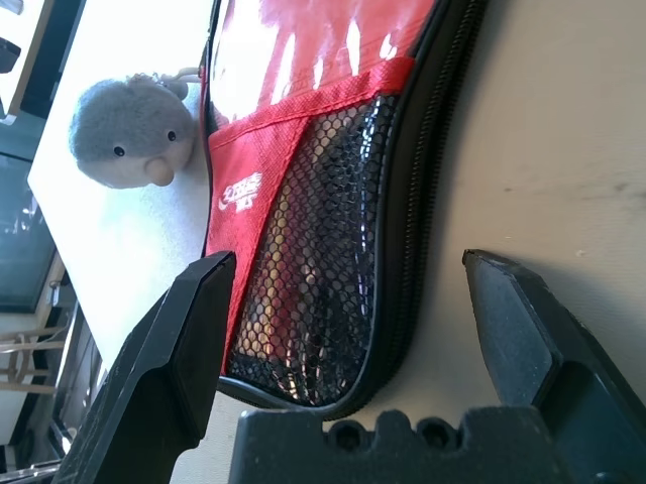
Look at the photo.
**In this picture, how far from the camera is the spot at pixel (413,204)?**
Depth: 12.8 centimeters.

**distance camera the spot at pixel (612,435)**
The camera is 6.6 centimeters from the spot at pixel (612,435).

**Give me the range from the camera to the spot at pixel (375,166).**
Somewhere near 12.7 centimeters.

**For the log: distance between the spot at pixel (375,166) and the spot at pixel (439,335)?**
I'd say 5.7 centimeters.

**Give me the range from the camera to the spot at pixel (439,335).**
12.6 centimeters.

**If I'm looking through this camera, how far away is the spot at pixel (629,131)?**
Looks like 10.2 centimeters.

**So how far away from us is the spot at pixel (543,320) in this picture?**
The depth is 8.1 centimeters.

**distance camera the spot at pixel (445,432)**
It's about 6.1 centimeters away.

